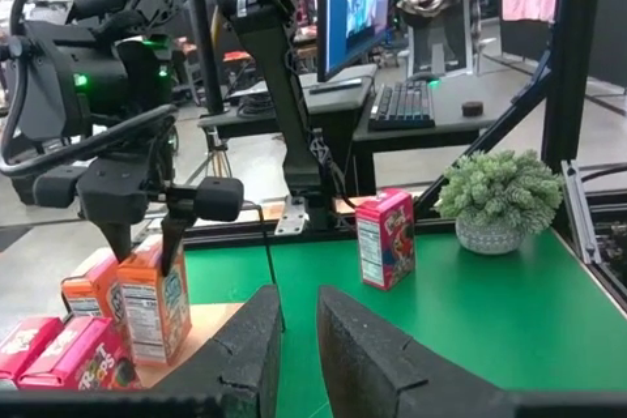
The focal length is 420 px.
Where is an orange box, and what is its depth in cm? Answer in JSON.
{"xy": [156, 301], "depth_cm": 41.4}
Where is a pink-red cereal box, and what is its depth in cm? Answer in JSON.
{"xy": [384, 212], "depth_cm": 54.8}
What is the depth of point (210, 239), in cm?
81.3
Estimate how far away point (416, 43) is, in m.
3.506
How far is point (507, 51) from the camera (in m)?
4.514
